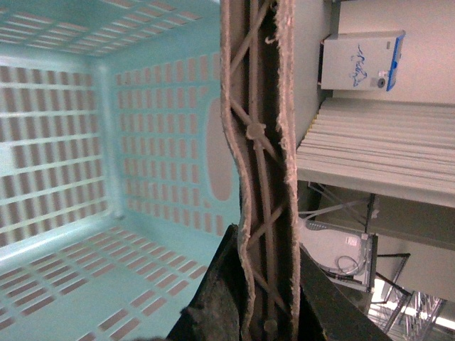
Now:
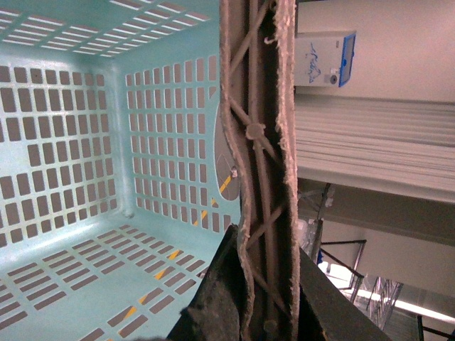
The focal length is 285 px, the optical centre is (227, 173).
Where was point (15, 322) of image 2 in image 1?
out of view
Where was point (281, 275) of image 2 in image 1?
on the gripper
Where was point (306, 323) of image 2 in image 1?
on the gripper
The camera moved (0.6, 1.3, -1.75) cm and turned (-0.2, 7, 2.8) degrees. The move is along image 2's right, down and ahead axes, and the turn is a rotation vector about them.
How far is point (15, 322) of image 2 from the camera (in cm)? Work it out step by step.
Match in image 1: out of view, so can't triangulate
Depth ≈ 22.6 cm
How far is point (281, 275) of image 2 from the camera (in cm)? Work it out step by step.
Match in image 1: it moves with the camera, so can't triangulate
Depth ≈ 7.4 cm
